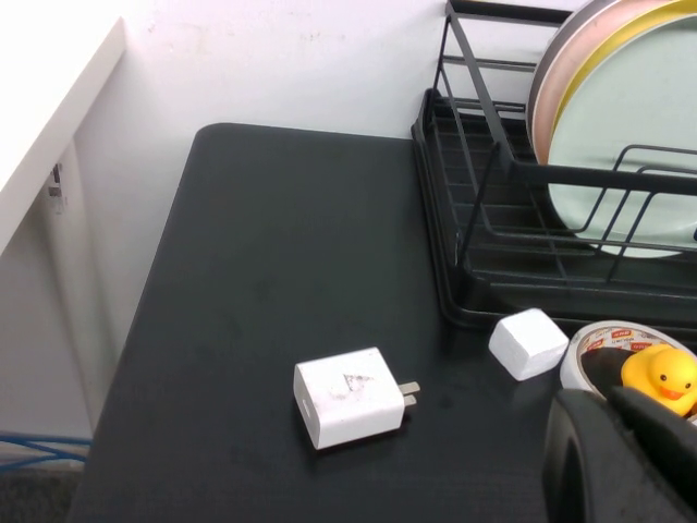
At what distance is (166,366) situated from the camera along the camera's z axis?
1.393ft

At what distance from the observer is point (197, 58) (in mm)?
689

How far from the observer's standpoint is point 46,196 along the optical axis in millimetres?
693

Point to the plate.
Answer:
(637,137)

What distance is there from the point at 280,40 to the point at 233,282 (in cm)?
30.6

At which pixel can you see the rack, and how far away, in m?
(479, 196), 0.460 m

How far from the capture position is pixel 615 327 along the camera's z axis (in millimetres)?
472

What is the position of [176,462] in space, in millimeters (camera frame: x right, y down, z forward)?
(-94, 107, 369)

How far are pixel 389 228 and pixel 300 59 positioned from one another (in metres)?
0.23

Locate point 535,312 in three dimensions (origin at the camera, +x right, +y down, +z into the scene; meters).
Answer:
(0.133, 0.029, 0.459)

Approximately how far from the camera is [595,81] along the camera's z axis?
0.49 m

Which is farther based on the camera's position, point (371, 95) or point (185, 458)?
point (371, 95)

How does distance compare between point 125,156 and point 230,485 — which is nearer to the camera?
point 230,485

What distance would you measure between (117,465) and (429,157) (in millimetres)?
415

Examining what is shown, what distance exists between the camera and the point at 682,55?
48.4 cm

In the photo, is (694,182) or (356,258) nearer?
(694,182)

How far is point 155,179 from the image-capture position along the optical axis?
774mm

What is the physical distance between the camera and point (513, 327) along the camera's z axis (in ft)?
1.46

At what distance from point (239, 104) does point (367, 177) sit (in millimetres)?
181
